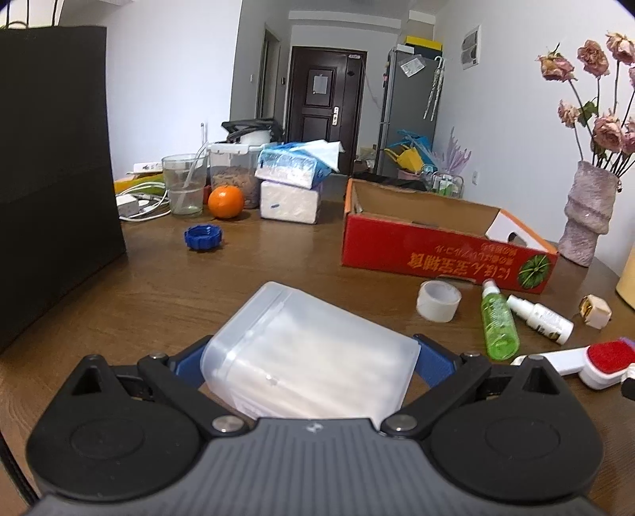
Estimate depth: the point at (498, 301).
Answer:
It's roughly 28 centimeters from the lens.
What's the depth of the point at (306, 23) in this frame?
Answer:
About 352 centimeters.
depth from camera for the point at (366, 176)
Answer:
I'd estimate 156 centimeters.
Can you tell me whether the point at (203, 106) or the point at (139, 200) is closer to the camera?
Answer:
Closer: the point at (139, 200)
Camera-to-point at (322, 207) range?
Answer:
Around 60 centimeters.
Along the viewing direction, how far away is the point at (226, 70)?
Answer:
Depth: 221 centimeters.
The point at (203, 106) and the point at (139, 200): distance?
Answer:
~236 centimeters
